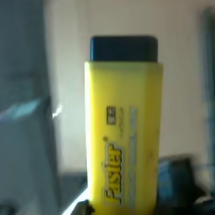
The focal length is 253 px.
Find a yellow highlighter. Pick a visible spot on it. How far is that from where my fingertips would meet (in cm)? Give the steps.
Where the fingertips would meet: pixel (125, 214), depth ≈ 9.5 cm
Yellow highlighter: pixel (122, 139), depth ≈ 8.0 cm
Ahead = object depth - fingertip depth = 8.0 - 9.5 = -1.5 cm
Right of the fingertips ≈ -0.1 cm
Down from the fingertips ≈ -2.9 cm
Total distance = √(ahead² + right² + down²) = √((-1.5)² + (-0.1)² + (-2.9)²) = 3.3 cm
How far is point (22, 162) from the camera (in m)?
1.11
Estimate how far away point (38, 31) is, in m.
1.07
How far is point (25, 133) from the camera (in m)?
1.11
